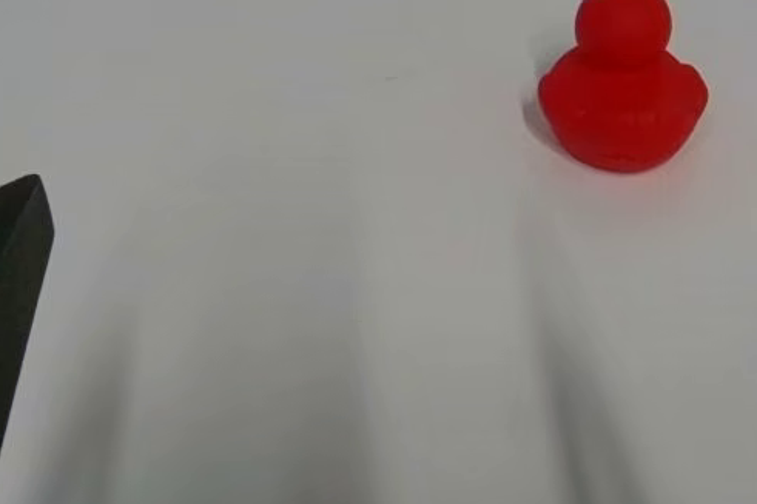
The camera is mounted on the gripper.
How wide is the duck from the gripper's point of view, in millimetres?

My estimate is 41 mm.

